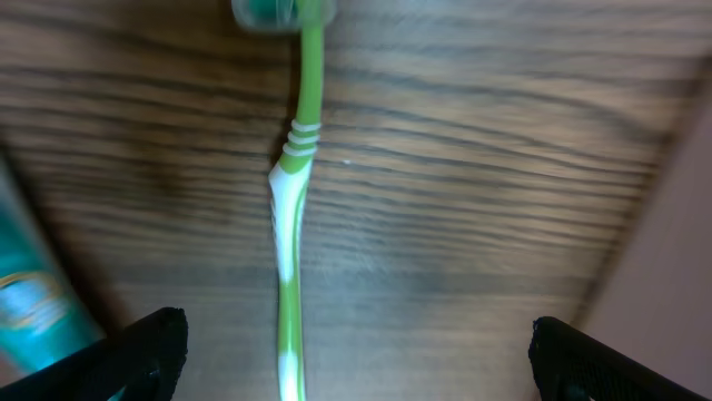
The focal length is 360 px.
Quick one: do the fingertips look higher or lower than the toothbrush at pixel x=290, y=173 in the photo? lower
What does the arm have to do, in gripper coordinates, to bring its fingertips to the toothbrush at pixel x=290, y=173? left: 1.9 cm, up: 3.1 cm, forward: 3.3 cm
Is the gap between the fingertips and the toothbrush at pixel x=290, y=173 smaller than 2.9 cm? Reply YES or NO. NO
